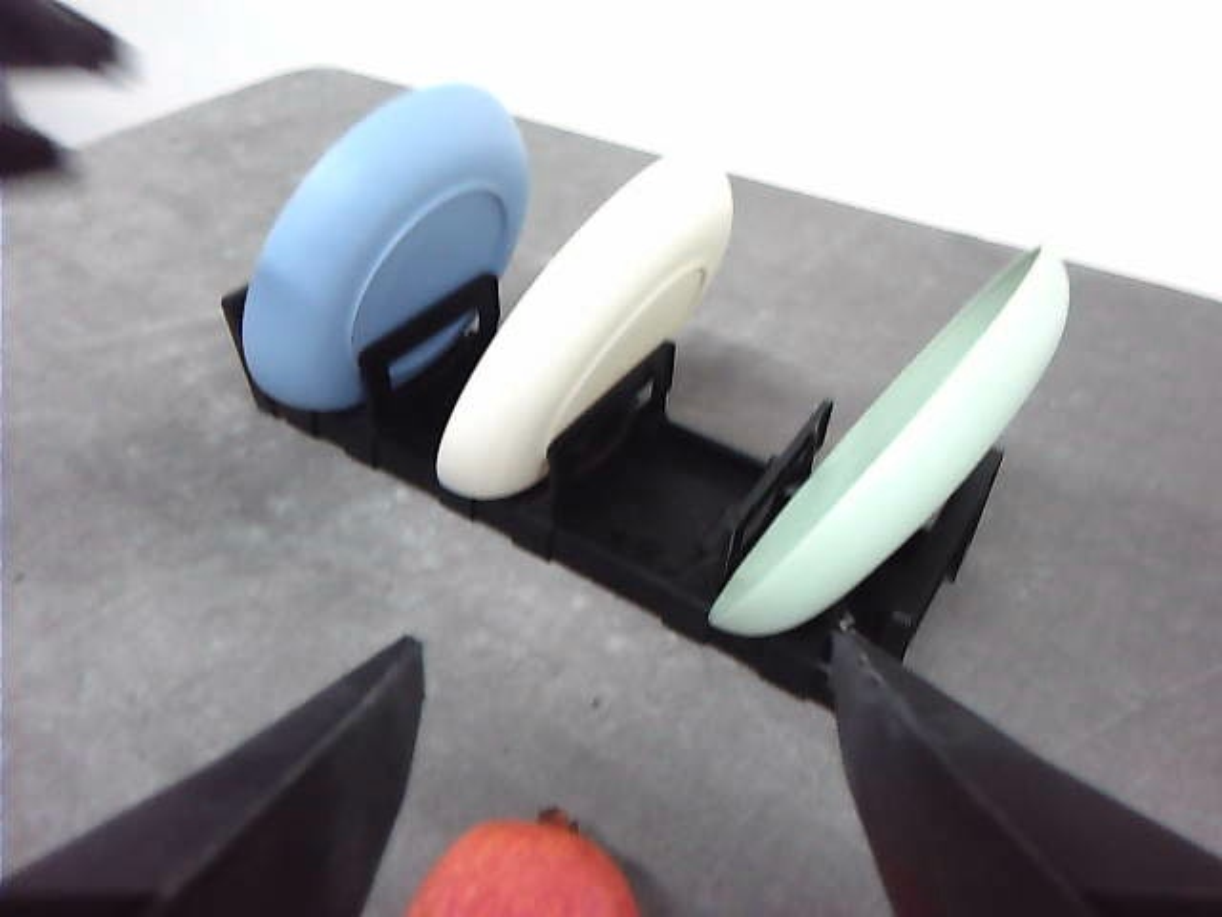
The camera sees the blue plate located at [384, 237] at a depth of 40 cm.
Of the white plate located at [594, 325] and the green plate located at [898, 449], the one sitting further away is the white plate.
Measured point to point, the rack located at [650, 505] and the blue plate located at [384, 237] are 19 cm apart.
Of the two, the pomegranate and the rack, the farther is the rack.
